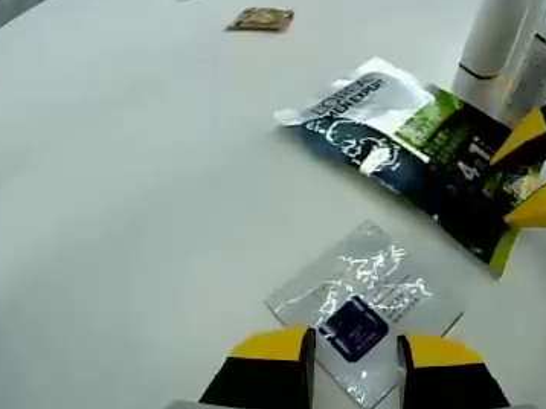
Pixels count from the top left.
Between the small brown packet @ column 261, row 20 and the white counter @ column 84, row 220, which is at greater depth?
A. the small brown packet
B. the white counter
A
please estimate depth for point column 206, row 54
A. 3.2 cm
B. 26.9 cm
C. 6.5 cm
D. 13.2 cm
B
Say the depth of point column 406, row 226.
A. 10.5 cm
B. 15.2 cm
B
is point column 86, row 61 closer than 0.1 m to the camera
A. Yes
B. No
B
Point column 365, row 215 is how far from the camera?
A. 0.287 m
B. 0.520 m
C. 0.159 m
C
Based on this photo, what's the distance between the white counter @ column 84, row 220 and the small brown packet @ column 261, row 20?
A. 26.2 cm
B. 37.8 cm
A
